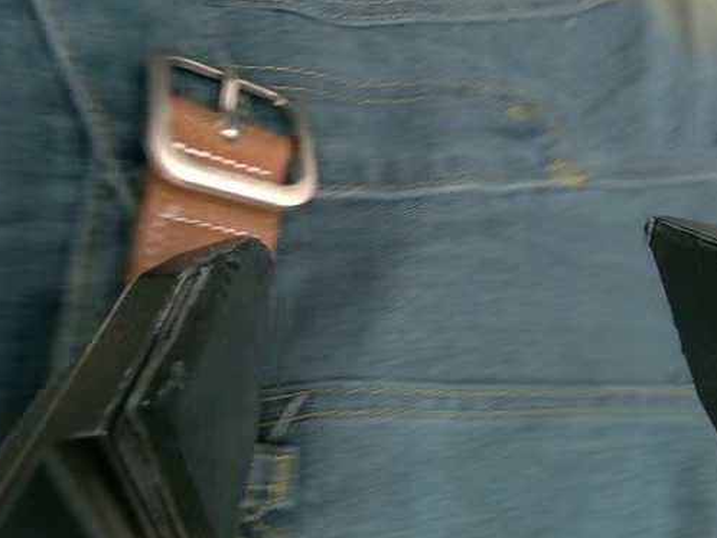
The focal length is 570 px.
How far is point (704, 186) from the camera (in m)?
0.28
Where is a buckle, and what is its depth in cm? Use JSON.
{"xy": [179, 169], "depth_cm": 12.8}
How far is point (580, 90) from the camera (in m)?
0.27
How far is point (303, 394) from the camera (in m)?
0.15
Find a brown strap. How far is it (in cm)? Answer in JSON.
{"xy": [182, 219], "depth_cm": 12.9}
